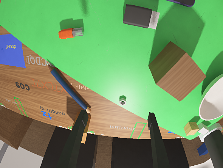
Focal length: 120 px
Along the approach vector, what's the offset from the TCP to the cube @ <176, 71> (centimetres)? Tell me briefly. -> About 3.6 centimetres, forward only.
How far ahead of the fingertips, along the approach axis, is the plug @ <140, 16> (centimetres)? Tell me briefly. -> Close to 7.6 centimetres.
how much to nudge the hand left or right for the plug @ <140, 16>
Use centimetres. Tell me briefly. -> Close to 2.7 centimetres to the right.
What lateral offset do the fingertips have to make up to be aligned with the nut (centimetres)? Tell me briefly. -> It's 0.2 centimetres to the right.
